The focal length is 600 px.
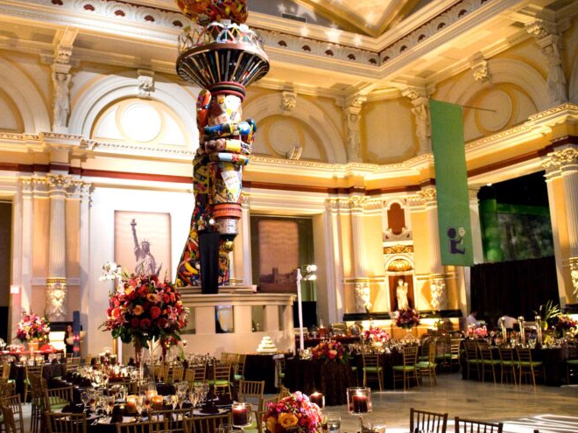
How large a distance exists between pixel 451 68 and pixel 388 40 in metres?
2.03

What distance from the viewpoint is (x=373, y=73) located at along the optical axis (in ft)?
60.9

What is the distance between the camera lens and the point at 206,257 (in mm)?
12095

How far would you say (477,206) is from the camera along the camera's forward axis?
19231 mm

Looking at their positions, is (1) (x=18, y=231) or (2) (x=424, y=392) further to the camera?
(1) (x=18, y=231)

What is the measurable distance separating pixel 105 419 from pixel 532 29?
47.4 ft

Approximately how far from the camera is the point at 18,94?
1485 cm

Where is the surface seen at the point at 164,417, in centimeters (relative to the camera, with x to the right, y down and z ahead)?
(-100, 162, 476)

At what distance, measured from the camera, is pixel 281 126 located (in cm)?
1881

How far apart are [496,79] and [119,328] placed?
46.2 feet

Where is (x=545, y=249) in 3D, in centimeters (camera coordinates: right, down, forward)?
(898, 118, 2220)

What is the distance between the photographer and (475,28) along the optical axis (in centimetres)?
1575

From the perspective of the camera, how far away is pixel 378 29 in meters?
19.9

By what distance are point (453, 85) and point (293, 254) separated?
7111mm

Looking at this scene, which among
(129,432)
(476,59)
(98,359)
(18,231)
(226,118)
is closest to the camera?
(129,432)

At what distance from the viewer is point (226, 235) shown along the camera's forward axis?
12.2 m

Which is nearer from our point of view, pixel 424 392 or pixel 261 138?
pixel 424 392

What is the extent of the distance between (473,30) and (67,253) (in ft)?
38.2

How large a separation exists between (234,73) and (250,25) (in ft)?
17.9

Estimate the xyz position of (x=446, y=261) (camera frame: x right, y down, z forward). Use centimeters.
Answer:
(284, 83, 1130)

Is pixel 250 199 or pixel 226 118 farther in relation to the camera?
pixel 250 199

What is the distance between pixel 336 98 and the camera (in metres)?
19.9

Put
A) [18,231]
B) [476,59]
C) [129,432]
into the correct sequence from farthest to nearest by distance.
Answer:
[476,59] > [18,231] > [129,432]
